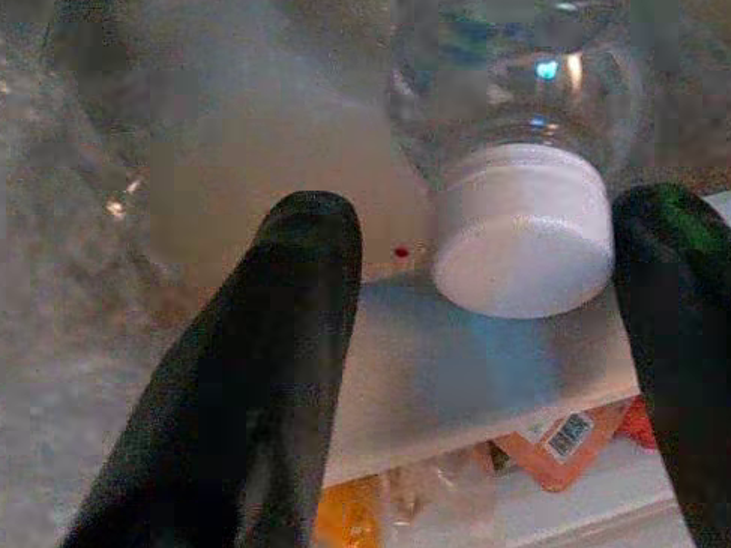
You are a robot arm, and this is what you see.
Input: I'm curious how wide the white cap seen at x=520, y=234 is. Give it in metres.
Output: 0.026 metres
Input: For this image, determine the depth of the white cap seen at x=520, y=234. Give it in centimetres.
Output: 8.7 centimetres
